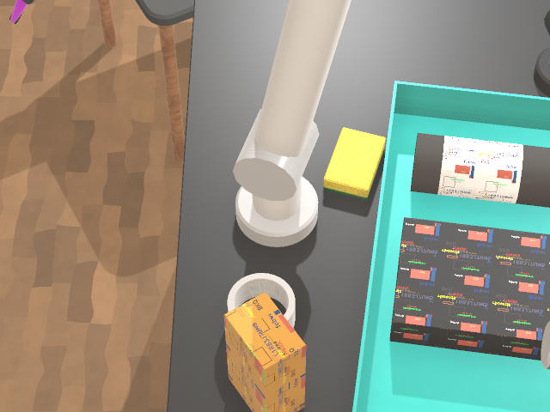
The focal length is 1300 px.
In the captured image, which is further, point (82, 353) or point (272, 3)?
point (82, 353)

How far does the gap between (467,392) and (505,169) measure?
336mm

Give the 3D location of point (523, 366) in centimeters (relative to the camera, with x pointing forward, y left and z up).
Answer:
(178.6, -34.2, -22.2)

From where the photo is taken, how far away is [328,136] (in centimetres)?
202.5

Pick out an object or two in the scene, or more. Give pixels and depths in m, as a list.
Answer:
- sponge (354, 163): 1.960 m

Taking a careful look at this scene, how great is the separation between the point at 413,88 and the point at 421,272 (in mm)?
331

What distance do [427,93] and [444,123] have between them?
2.61 inches

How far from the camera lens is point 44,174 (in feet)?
9.314

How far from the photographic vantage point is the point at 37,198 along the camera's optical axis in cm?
280.2

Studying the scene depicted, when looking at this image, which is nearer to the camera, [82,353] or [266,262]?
[266,262]

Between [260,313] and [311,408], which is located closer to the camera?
[260,313]

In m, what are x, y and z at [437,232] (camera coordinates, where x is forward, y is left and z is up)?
(1.842, -0.231, -0.037)

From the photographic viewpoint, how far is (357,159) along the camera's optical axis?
1.964 m

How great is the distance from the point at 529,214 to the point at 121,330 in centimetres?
99.6

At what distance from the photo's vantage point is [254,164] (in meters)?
1.766

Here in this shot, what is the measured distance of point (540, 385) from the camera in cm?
176.9

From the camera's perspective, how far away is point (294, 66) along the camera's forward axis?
1600mm

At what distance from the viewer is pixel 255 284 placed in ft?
6.001
